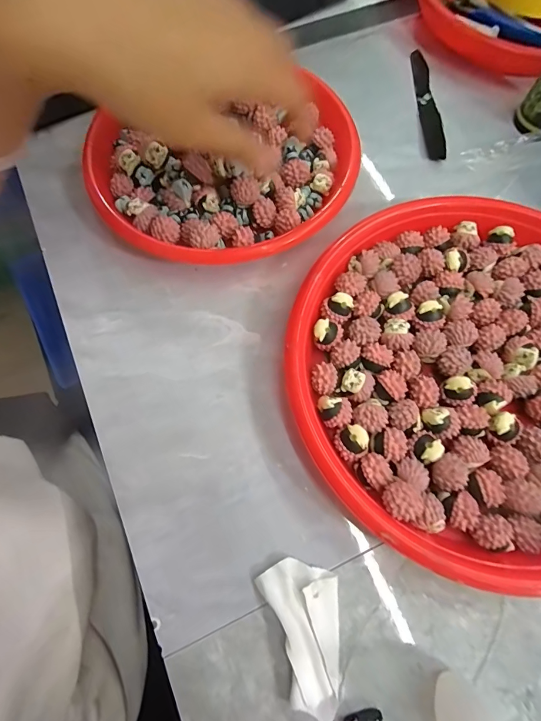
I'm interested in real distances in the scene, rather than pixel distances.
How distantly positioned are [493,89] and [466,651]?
431 mm

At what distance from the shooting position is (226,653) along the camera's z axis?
191mm

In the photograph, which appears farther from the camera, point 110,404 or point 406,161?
point 406,161

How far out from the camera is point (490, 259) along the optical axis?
24.7 centimetres

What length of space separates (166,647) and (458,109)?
0.451 metres

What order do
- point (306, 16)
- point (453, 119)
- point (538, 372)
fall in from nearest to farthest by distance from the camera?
1. point (538, 372)
2. point (453, 119)
3. point (306, 16)

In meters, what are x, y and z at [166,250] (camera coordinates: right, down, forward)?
(-0.068, -0.072, 0.239)

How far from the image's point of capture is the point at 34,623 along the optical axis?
228mm

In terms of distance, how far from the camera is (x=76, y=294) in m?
0.257

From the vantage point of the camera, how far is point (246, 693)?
18.6 centimetres

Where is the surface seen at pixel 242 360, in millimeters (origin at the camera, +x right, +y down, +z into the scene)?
(-19, 0, 244)

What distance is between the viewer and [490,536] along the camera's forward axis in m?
0.192

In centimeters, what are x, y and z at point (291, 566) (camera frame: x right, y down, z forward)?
(1.2, 11.4, 20.1)

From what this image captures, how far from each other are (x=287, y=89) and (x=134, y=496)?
234mm

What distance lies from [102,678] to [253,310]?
0.990 feet

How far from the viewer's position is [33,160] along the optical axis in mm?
302

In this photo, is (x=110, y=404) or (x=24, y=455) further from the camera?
(x=24, y=455)

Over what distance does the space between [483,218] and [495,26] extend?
0.215 metres

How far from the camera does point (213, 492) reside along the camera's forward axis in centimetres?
21.6

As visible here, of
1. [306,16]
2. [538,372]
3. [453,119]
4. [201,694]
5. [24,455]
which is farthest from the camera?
[306,16]

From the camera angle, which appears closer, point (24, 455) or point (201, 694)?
point (201, 694)

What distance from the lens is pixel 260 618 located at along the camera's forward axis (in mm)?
196

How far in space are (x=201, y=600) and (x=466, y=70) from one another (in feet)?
1.561
